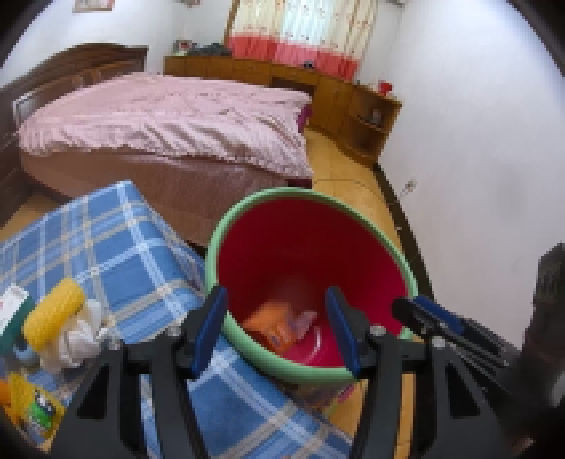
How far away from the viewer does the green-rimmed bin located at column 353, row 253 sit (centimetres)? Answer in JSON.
{"value_cm": 32.1}
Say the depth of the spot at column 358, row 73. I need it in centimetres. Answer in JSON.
{"value_cm": 225.6}
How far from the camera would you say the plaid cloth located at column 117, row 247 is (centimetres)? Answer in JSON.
{"value_cm": 19.8}
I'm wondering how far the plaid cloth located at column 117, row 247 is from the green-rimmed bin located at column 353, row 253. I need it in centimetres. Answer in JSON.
{"value_cm": 32.5}
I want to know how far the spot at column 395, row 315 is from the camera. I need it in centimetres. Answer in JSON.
{"value_cm": 14.4}
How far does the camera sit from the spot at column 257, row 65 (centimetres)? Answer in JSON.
{"value_cm": 216.6}
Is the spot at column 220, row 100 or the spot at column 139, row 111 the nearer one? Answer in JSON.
{"value": "spot at column 139, row 111"}
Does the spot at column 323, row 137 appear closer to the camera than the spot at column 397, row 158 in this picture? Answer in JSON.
{"value": false}
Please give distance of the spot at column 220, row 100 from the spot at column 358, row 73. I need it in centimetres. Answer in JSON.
{"value_cm": 244.8}
